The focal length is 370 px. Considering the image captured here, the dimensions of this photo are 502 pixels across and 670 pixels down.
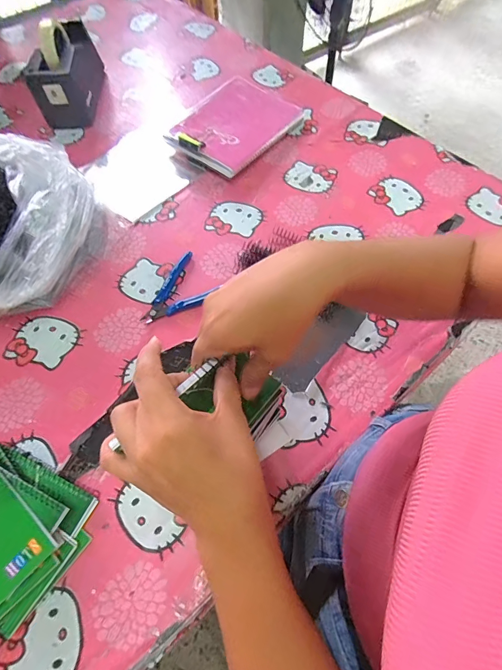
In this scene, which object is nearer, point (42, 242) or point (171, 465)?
point (171, 465)

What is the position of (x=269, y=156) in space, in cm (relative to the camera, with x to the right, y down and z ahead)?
(3.3, -30.9, 64.1)

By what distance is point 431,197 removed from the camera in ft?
1.92

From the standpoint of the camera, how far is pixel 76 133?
2.244 feet

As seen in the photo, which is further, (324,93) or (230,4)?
(230,4)

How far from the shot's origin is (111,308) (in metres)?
0.50

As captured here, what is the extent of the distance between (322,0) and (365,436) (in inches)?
70.28

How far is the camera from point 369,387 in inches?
16.85

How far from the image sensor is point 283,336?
25.0 centimetres

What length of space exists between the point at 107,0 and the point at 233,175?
2.564 ft

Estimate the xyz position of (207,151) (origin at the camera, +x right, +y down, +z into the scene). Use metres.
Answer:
(-0.069, -0.297, 0.604)

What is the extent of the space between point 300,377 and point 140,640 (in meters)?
0.29

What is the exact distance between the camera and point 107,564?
35.5cm

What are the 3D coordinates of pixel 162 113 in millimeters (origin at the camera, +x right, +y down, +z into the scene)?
(-167, -422, 714)

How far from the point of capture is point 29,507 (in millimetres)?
348

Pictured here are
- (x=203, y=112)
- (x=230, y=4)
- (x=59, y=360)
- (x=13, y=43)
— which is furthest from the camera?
(x=230, y=4)

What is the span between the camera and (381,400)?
0.42 metres

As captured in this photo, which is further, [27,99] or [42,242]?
[27,99]

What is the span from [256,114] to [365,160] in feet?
0.70

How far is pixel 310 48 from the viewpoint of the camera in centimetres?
196.3

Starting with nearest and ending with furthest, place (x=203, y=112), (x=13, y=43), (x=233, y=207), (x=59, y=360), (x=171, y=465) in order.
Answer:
(x=171, y=465) < (x=59, y=360) < (x=233, y=207) < (x=203, y=112) < (x=13, y=43)

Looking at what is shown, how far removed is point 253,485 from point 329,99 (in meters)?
0.76

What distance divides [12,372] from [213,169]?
0.42 metres
